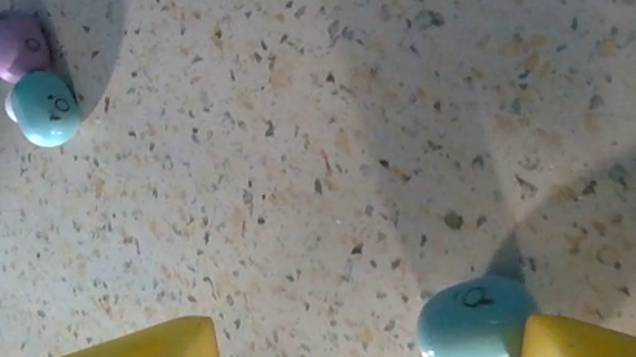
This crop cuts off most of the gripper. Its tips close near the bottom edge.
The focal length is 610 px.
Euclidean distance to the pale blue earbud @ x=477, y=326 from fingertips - 1.8 cm.
